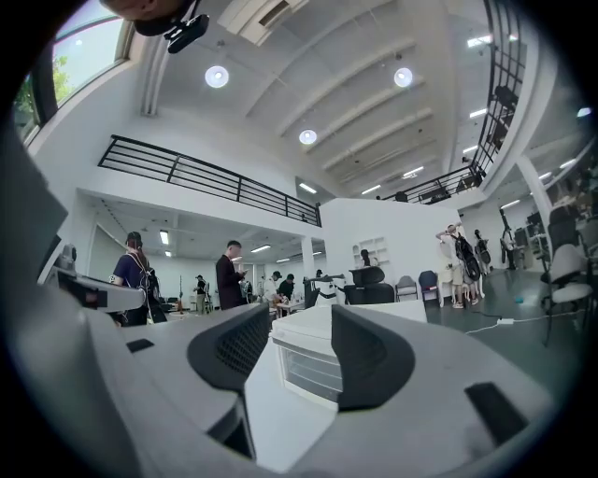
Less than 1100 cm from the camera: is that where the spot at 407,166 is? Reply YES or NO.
YES.
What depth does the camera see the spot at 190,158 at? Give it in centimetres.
Close to 247.4 cm.
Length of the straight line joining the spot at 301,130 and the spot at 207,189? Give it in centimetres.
About 423.6 cm apart.
